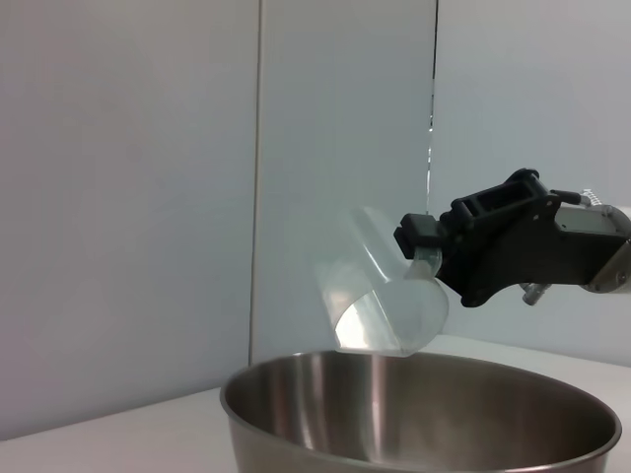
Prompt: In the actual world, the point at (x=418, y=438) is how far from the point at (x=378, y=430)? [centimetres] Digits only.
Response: 2.8

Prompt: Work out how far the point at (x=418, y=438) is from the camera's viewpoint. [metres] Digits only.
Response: 0.420

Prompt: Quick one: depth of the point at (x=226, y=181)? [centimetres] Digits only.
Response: 64.3

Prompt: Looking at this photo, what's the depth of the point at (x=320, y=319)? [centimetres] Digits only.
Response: 77.5

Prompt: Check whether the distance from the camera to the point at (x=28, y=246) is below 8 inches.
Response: no

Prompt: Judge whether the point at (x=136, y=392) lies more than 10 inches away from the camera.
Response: yes

